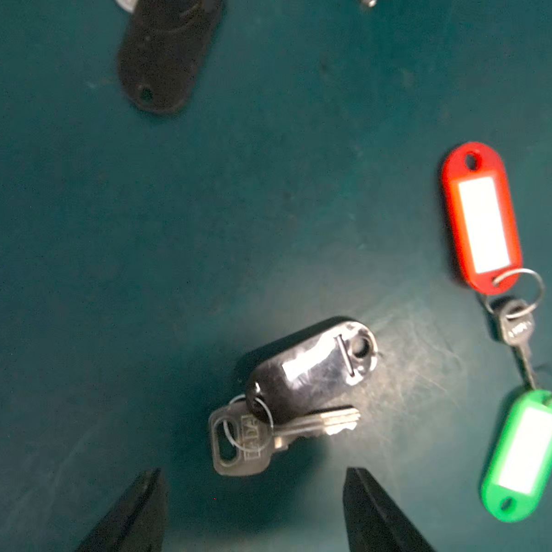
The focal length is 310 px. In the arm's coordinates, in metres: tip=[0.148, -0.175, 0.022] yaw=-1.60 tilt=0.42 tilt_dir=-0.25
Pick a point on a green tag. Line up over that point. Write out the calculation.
Green tag: at (534, 428)
Spot straight below the gripper: (254, 448)
Offset right in the picture ≈ 0.102 m
Offset up in the picture ≈ 0.002 m
Picture right, in the arm's axes = (cos(yaw), sin(yaw)) = (cos(-1.60), sin(-1.60)) = (-0.029, -1.000)
Picture up, in the arm's axes = (-sin(yaw), cos(yaw)) = (1.000, -0.029)
Move = offset right × picture right + offset up × picture up = 0.102 × (-0.029, -1.000) + 0.002 × (1.000, -0.029) = (-0.001, -0.102) m
Goal = tip + move = (0.148, -0.175) + (-0.001, -0.102) = (0.147, -0.277) m
Length of the move = √((-0.001)² + (-0.102)²) = 0.102 m
Lined up before moving (within 0.02 m)? 0.102 ≥ 0.02, so no
